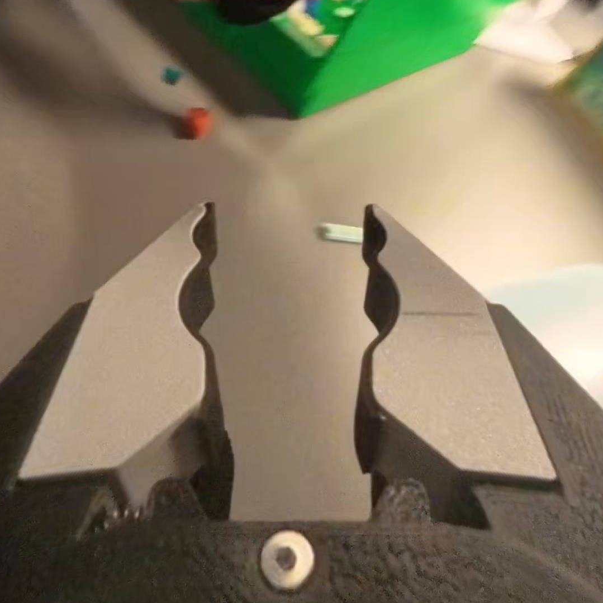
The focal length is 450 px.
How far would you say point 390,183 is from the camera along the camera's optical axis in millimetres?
277

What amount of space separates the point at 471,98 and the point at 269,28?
0.725 ft

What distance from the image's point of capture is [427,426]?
72 mm

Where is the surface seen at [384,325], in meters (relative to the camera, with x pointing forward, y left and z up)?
(0.108, -0.019, -0.004)

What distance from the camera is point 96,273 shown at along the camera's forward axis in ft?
0.59

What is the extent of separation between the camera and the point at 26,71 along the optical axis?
0.21 metres

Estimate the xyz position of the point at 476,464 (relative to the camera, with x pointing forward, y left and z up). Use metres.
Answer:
(0.067, -0.025, -0.022)

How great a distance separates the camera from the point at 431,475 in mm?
69

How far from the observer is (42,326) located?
16.4 cm

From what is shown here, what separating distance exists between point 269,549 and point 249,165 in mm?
214

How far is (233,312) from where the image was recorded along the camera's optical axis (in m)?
0.19

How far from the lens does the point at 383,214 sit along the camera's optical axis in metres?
0.12

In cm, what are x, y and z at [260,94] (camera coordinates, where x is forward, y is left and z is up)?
(27.2, 2.6, 13.4)

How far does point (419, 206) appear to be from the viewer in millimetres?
276
